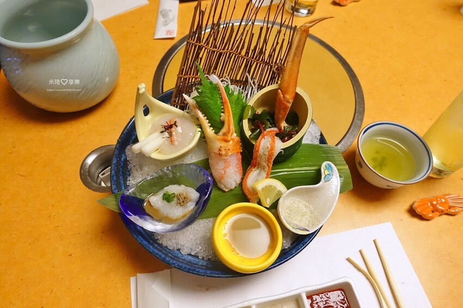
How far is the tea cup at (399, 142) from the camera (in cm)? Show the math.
Opposite edges: (355, 155), (432, 155)
Physical span ~ 9.6 cm
Apparent span = 432 - 355 = 77 px
Focal length ~ 310 px
Distance from the camera = focal length * physical span / apparent span = 310 * 9.6 / 77 = 38.6 cm
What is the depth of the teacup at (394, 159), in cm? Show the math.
Opposite edges: (355, 155), (432, 155)
Physical span ~ 9.6 cm
Apparent span = 432 - 355 = 77 px
Distance from the camera = focal length * physical span / apparent span = 310 * 9.6 / 77 = 38.6 cm
